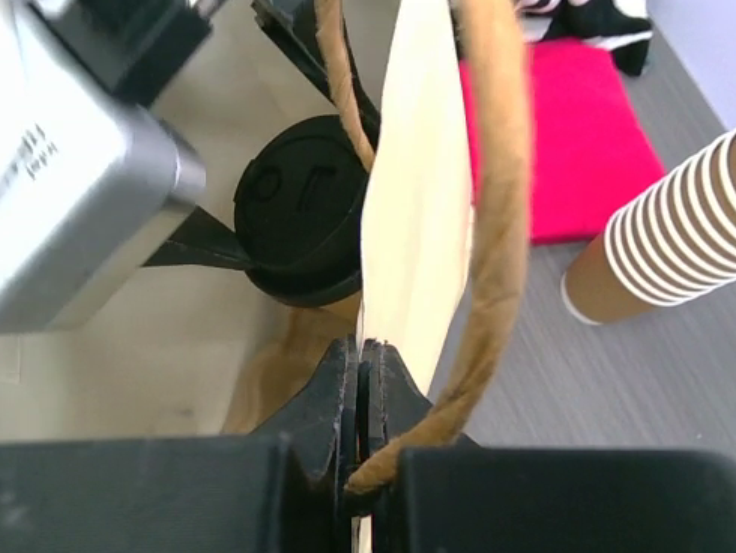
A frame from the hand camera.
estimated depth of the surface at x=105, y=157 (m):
0.081
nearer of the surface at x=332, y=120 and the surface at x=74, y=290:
surface at x=74, y=290
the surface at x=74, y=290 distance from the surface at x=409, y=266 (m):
0.100
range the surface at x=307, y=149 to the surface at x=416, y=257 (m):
0.095
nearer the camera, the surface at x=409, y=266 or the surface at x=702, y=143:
surface at x=409, y=266
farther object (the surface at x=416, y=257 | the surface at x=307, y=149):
surface at x=307, y=149
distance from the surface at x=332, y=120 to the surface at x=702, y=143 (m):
0.581
